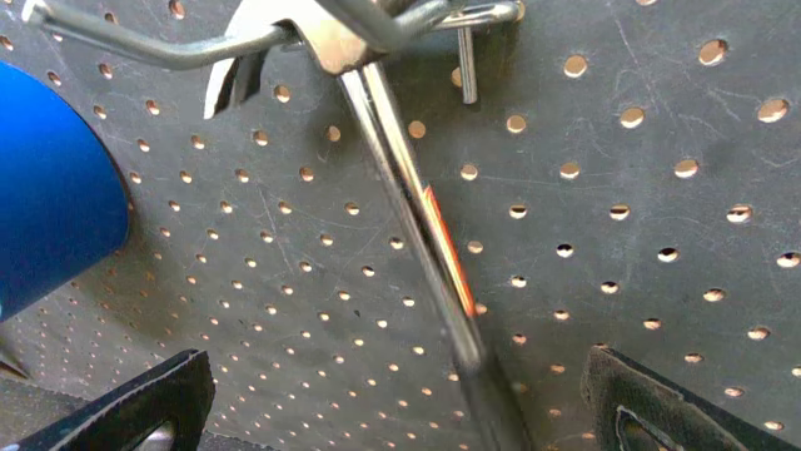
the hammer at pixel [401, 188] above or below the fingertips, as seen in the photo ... above
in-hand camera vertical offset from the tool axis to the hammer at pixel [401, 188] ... 2.9 cm up
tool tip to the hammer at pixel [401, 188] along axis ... 3.6 cm
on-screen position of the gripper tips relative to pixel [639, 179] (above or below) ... below
